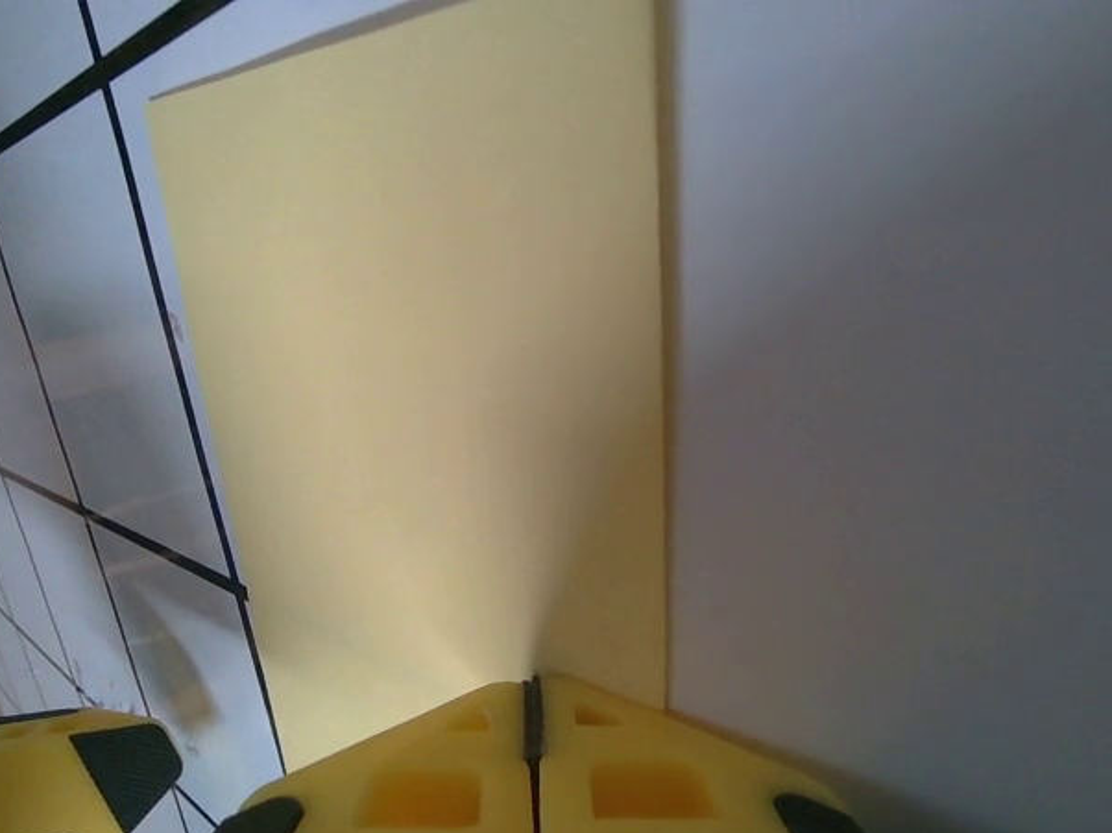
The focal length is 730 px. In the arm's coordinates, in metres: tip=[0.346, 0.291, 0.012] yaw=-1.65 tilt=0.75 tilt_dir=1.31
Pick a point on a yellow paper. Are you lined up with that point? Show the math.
Yellow paper: at (412, 204)
Spot straight below the gripper: (548, 711)
Error right in the picture ≈ -0.017 m
Error up in the picture ≈ 0.063 m
Picture right, in the arm's axes = (cos(yaw), sin(yaw)) = (cos(-1.65), sin(-1.65)) = (-0.079, -0.997)
Picture up, in the arm's axes = (-sin(yaw), cos(yaw)) = (0.997, -0.079)
Move = error right × picture right + error up × picture up = -0.017 × (-0.079, -0.997) + 0.063 × (0.997, -0.079) = (0.064, 0.012) m
Target = tip + move = (0.346, 0.291) + (0.064, 0.012) = (0.410, 0.303) m
Length of the move = √(0.064² + 0.012²) = 0.065 m
Lined up (within 0.02 m)? 0.065 ≥ 0.02, so no
